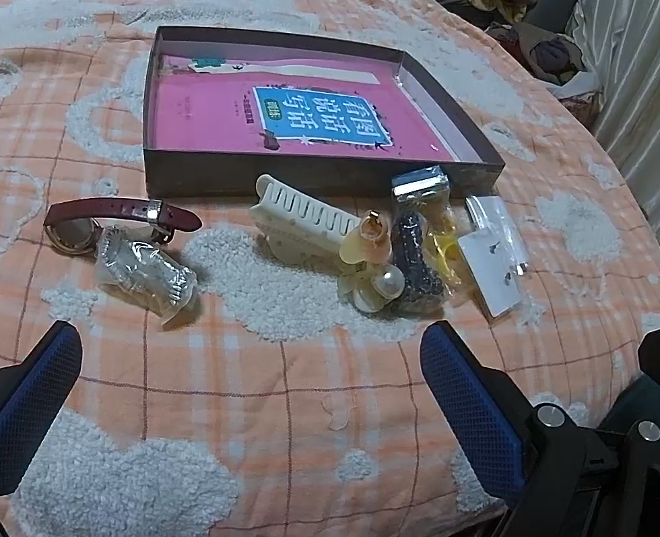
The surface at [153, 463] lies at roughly 18.0 cm from the camera.
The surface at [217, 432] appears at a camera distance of 19.8 cm.
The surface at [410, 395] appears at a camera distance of 24.1 cm.
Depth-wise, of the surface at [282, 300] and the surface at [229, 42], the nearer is the surface at [282, 300].
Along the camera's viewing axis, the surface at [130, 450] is 17.8 cm out.
